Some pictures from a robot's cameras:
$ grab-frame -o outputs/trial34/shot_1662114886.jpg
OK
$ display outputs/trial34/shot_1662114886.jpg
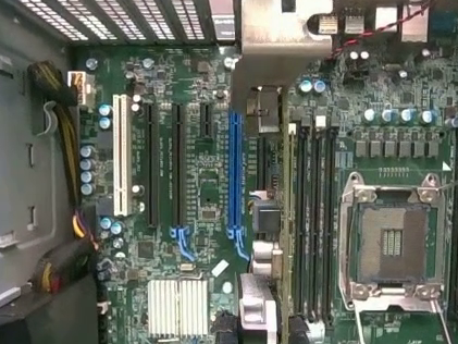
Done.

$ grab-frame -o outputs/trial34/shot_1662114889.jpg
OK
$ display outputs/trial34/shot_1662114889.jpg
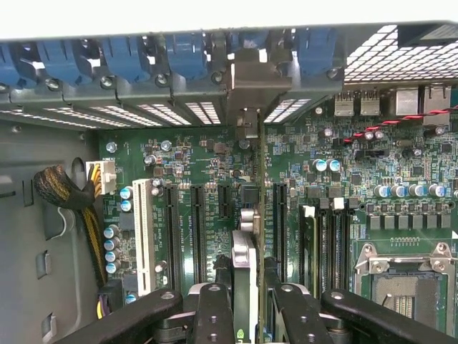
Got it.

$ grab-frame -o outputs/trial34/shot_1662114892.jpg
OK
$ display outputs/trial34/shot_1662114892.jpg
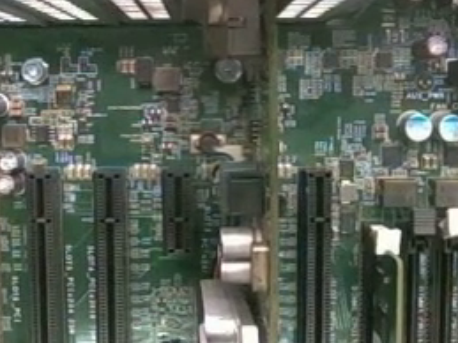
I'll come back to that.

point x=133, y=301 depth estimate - 22 cm
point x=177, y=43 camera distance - 21 cm
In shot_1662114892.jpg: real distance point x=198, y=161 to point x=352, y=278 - 6 cm
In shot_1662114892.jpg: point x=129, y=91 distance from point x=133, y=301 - 7 cm
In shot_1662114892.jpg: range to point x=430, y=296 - 22 cm
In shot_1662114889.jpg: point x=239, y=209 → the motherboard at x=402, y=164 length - 13 cm
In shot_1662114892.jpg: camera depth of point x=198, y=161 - 21 cm
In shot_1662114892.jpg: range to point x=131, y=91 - 21 cm
